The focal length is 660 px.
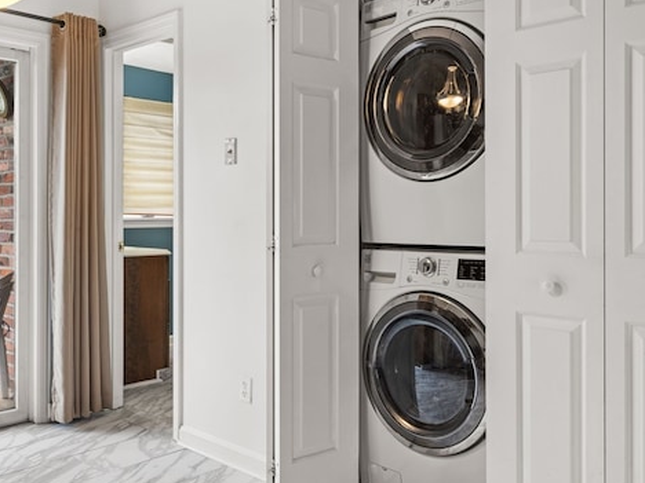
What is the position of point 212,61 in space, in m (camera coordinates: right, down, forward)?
(-0.54, -0.88, 3.20)

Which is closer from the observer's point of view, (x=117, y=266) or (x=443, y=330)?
(x=443, y=330)

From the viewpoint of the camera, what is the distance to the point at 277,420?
7.99ft

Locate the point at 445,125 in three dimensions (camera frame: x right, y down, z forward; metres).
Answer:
(0.46, -0.43, 2.43)

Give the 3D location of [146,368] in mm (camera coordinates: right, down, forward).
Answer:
(-1193, 860, 4496)

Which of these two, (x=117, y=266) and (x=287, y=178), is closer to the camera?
(x=287, y=178)

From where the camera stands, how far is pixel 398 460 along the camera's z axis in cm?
259

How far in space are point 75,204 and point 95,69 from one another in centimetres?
79

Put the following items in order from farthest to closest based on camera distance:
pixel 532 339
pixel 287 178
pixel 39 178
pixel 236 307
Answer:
pixel 39 178 → pixel 236 307 → pixel 287 178 → pixel 532 339

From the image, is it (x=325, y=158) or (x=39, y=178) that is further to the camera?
(x=39, y=178)

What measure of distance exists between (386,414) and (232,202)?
1216mm

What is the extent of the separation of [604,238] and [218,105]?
195 cm

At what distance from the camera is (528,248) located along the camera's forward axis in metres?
2.03

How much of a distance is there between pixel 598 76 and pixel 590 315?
69 centimetres

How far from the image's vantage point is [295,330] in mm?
2477

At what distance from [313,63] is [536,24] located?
849 millimetres

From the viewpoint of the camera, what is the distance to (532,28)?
1992 millimetres

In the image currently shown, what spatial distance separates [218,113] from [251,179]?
1.34ft

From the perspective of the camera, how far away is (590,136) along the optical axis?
6.23ft

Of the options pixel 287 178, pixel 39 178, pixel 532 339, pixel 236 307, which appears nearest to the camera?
pixel 532 339

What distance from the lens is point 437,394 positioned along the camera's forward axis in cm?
248

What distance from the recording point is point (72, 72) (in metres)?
3.61

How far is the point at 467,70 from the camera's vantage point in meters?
2.35
